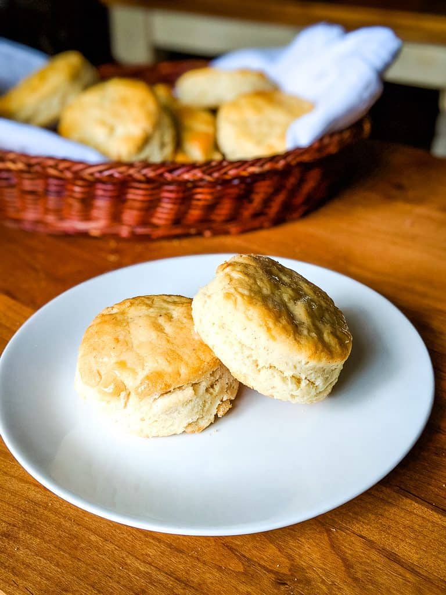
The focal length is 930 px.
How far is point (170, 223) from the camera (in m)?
0.573
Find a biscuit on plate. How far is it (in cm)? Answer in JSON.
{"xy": [151, 369], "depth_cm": 39.7}
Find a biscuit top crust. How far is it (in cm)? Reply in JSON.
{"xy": [282, 309], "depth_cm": 40.1}
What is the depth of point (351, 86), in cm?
60.3
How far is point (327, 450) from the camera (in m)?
0.394
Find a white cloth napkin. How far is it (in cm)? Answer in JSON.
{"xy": [324, 74], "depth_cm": 66.0}
